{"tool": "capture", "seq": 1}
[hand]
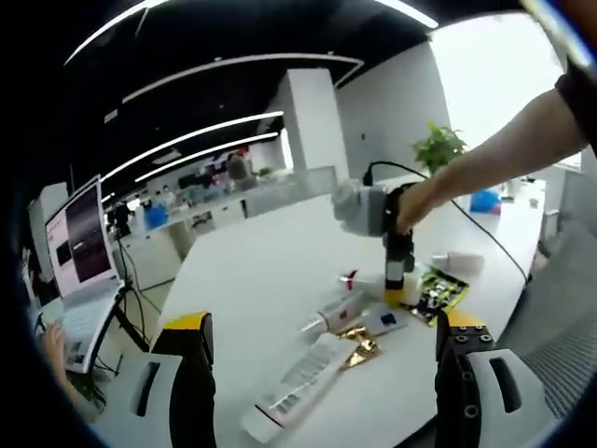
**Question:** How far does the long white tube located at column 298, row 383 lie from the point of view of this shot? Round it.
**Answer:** 18 centimetres.

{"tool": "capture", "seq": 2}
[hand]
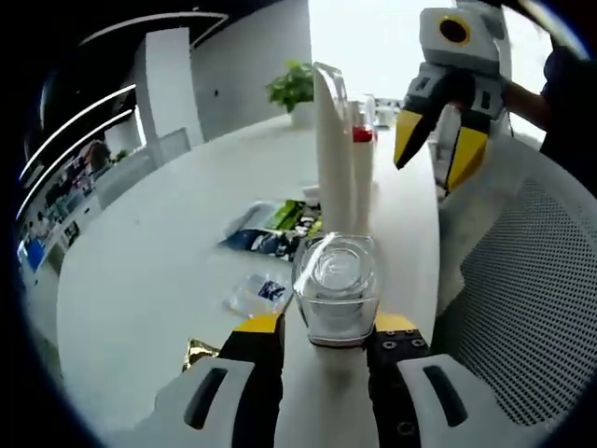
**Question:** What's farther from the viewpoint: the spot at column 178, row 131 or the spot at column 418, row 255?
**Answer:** The spot at column 178, row 131.

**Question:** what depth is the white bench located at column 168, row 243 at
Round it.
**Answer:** 26 centimetres.

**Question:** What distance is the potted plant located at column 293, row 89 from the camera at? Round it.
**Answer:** 77 centimetres.

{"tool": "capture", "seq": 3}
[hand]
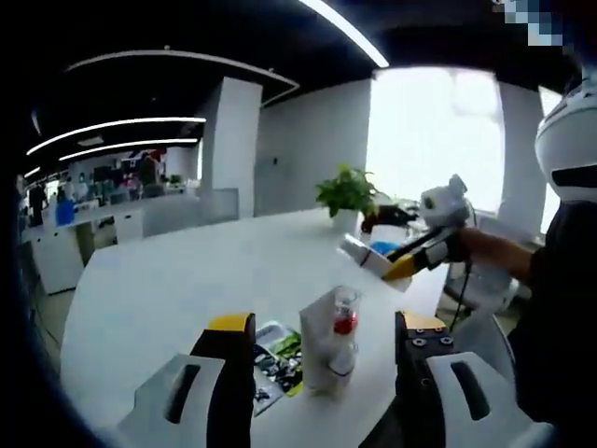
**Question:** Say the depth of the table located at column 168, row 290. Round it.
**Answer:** 41 centimetres.

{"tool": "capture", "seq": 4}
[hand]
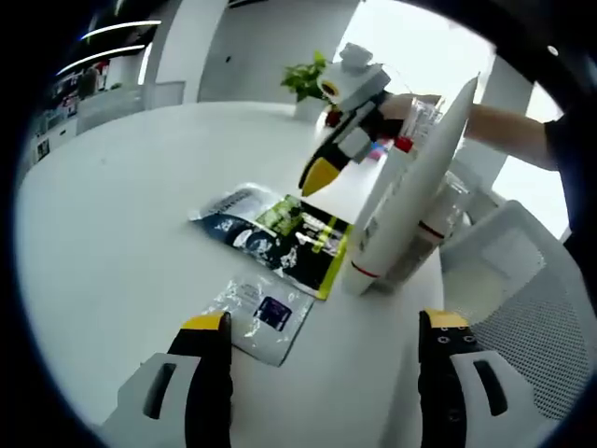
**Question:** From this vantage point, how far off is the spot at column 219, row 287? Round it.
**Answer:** 13 centimetres.

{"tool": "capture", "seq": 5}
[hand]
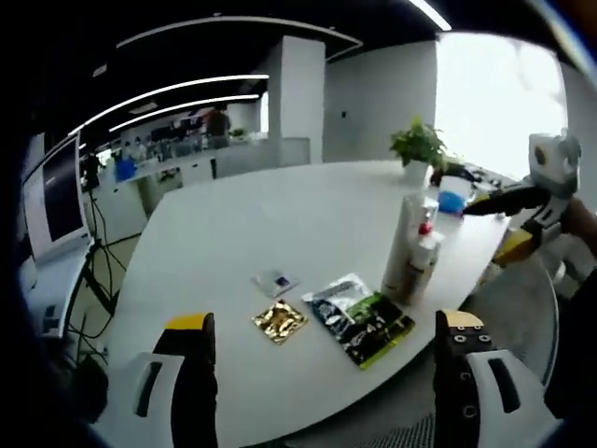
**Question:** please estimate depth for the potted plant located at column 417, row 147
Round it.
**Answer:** 89 centimetres.

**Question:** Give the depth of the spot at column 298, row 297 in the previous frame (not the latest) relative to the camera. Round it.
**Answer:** 15 centimetres.

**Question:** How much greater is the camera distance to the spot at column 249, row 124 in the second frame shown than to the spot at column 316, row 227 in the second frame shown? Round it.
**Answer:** 216 centimetres.

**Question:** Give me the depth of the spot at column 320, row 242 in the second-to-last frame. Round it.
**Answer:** 21 centimetres.

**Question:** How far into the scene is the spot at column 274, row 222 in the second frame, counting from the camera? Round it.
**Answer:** 27 centimetres.

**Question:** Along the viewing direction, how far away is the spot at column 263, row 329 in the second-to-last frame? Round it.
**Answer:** 12 centimetres.

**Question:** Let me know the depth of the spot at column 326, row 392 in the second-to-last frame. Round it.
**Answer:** 9 centimetres.

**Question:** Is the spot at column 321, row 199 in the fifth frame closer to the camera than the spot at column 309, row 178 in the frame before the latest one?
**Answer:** No.

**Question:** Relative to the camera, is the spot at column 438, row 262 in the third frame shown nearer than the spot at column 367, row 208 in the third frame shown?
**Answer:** Yes.

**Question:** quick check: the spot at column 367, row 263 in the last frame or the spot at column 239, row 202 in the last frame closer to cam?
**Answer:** The spot at column 367, row 263 in the last frame.

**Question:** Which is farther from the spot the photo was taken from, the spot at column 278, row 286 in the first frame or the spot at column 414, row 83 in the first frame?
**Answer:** The spot at column 414, row 83 in the first frame.

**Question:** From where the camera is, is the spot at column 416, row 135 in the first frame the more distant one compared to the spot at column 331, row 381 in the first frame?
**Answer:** Yes.

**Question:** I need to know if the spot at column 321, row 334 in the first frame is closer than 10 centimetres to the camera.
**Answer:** No.

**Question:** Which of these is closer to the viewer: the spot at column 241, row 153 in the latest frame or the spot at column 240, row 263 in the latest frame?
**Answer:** The spot at column 240, row 263 in the latest frame.

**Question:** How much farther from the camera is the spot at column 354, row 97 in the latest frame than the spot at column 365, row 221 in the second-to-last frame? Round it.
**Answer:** 240 centimetres.

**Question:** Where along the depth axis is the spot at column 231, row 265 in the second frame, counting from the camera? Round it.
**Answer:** 22 centimetres.

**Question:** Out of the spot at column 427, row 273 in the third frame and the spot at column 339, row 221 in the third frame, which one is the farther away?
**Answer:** The spot at column 339, row 221 in the third frame.

